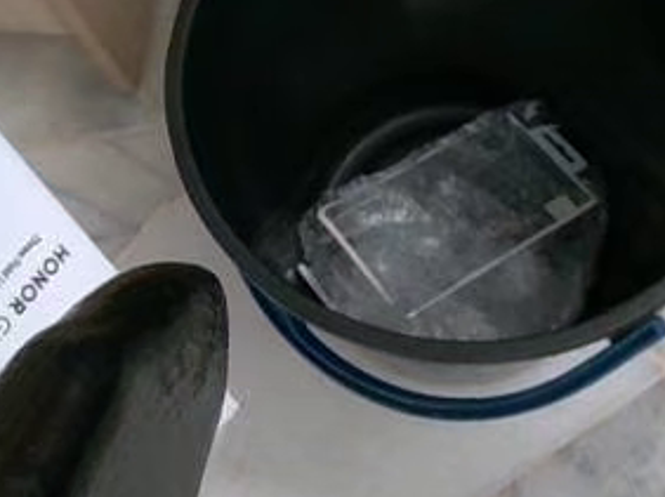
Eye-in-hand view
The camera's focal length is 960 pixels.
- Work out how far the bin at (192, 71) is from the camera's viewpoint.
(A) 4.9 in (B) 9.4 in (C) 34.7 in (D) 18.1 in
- D
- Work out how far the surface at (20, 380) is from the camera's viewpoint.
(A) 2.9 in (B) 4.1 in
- A
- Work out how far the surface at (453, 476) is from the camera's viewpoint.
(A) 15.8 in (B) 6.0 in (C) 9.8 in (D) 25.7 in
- D
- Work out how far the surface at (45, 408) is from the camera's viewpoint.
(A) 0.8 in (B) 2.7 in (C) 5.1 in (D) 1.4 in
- B
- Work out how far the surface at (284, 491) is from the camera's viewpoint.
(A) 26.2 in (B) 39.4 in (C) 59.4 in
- A
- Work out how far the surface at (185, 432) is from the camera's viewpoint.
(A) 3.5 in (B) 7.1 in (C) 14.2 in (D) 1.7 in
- A
